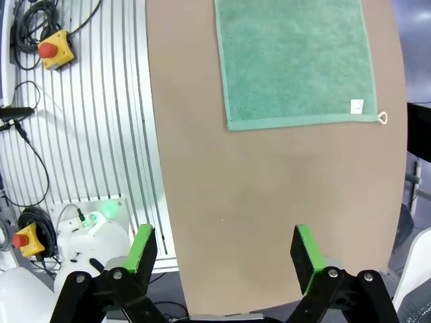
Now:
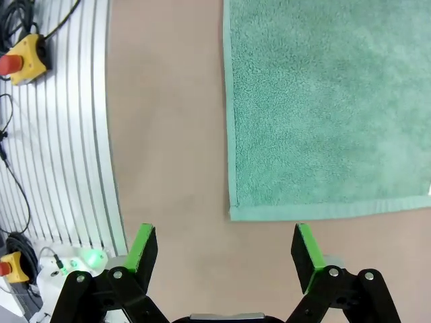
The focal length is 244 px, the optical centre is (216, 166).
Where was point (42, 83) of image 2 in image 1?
[67, 69]
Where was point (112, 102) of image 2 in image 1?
[152, 66]
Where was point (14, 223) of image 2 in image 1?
[29, 198]
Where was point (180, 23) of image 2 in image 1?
[192, 22]
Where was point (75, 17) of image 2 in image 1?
[95, 19]
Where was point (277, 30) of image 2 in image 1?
[244, 25]
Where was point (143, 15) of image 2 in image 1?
[169, 17]
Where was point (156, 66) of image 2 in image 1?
[180, 45]
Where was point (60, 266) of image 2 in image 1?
[82, 219]
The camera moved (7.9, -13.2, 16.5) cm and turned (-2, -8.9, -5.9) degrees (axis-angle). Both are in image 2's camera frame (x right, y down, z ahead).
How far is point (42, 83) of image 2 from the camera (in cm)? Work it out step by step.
Match in image 1: (67, 69)
Lens distortion: too large to triangulate
Estimated depth ≈ 38.0 cm
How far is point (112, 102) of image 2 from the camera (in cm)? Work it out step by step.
Match in image 1: (152, 66)
Lens distortion: too large to triangulate
Estimated depth ≈ 23.8 cm
